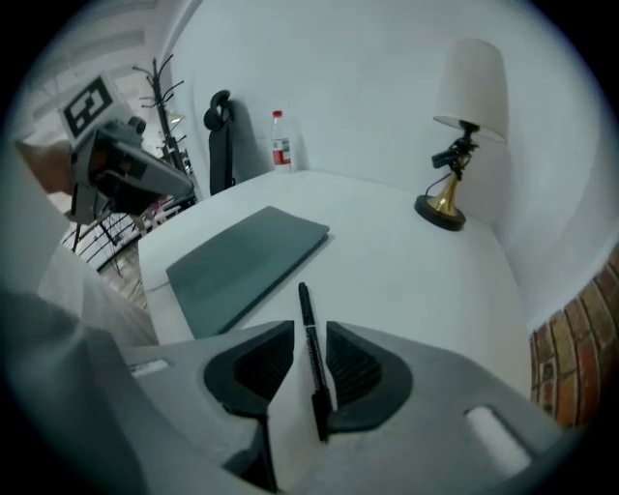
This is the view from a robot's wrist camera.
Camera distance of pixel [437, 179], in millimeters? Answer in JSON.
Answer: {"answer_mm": 317}
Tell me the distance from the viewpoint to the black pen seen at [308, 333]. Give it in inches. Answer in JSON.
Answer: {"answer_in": 4.9}
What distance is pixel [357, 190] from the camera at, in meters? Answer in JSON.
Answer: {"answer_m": 0.388}
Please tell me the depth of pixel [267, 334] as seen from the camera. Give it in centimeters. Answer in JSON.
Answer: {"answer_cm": 8.1}
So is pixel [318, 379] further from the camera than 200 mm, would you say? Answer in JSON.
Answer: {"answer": false}
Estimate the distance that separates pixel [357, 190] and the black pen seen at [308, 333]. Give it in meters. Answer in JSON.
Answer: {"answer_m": 0.380}
